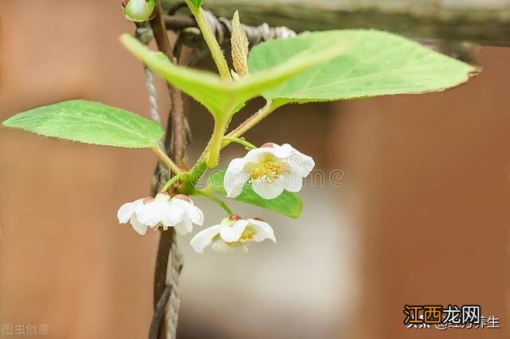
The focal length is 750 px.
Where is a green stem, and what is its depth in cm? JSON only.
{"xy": [225, 142], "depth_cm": 16.6}
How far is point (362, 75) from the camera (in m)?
0.163
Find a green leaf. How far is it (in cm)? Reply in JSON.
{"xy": [359, 68], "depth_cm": 16.5}
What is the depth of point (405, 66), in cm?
16.2
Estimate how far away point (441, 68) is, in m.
0.159
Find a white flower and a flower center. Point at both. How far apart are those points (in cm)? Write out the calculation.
White flower: at (268, 171), depth ≈ 16.9 cm
Flower center: at (266, 170), depth ≈ 16.9 cm
Gap in the image plane ≈ 0.1 cm
Depth gap = 16.9 − 16.9 = 0.0 cm
Distance = √(gap in the image plane² + depth gap²) = √(0.1² + 0.0²) = 0.1 cm
